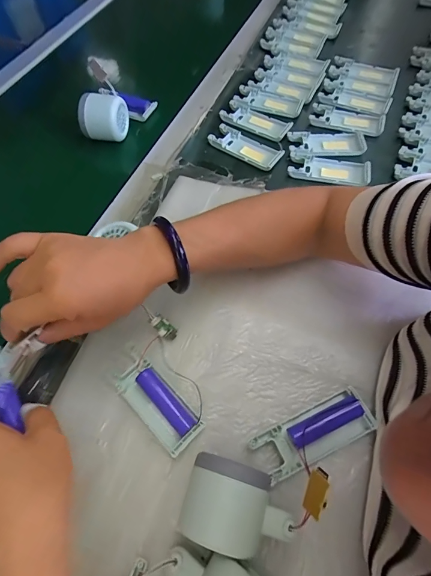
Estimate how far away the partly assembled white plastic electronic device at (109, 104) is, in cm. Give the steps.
Opposite edges: (88, 59), (156, 108)
Physical size ≈ 12.0 cm
Size in the image = √((156 - 88)² + (108 - 59)²) = 84 px
Focal length ≈ 340 px
Depth = focal length × physical size / size in the image = 340 × 12.0 / 84 = 48.6 cm
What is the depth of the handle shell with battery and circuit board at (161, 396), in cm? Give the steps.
Opposite edges: (143, 308), (175, 458)
Physical size ≈ 13.9 cm
Size in the image = √((175 - 143)² + (458 - 308)²) = 153 px
Depth = focal length × physical size / size in the image = 340 × 13.9 / 153 = 30.9 cm
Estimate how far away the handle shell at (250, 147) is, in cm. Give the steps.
Opposite edges: (210, 134), (276, 164)
Physical size ≈ 10.3 cm
Size in the image = √((276 - 210)² + (164 - 134)²) = 72 px
Depth = focal length × physical size / size in the image = 340 × 10.3 / 72 = 48.6 cm
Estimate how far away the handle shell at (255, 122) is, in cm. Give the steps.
Opposite edges: (220, 111), (286, 133)
Physical size ≈ 10.5 cm
Size in the image = √((286 - 220)² + (133 - 111)²) = 70 px
Depth = focal length × physical size / size in the image = 340 × 10.5 / 70 = 51.0 cm
